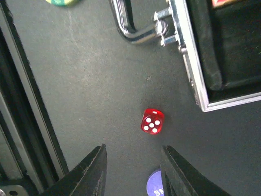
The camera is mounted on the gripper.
Q1. After a 5.1 cm push forward along its pointing axis, is the end effector still shy of the purple chip located at (157, 186)? Write 1 for yes and 0 for no.
A1. 0

Q2. Gripper needs to face the lone red die located at (152, 121). What's the shift across and up/down?
A2. right 1.5 cm / up 0.3 cm

Q3. move needed by the fingertips to reach the case handle located at (130, 28), gripper frame
A3. left 0.2 cm / up 6.7 cm / forward 5.5 cm

Q4. Find the left/right offset of the purple chip located at (157, 186) relative to the tips of the gripper.
A4. right 2.4 cm

Q5. Along the line the hand is pointing, how far ahead of the fingertips does the lone red die located at (152, 121) lie?
A5. 3.1 cm

